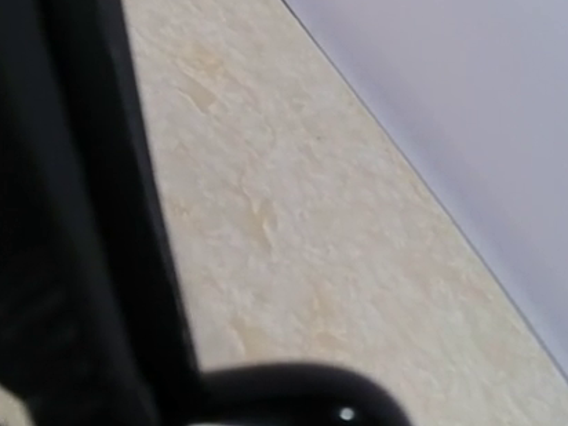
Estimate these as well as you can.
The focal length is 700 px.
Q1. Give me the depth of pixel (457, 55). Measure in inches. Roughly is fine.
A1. 25 inches

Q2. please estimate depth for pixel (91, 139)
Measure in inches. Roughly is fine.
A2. 3 inches

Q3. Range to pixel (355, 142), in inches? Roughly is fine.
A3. 24 inches

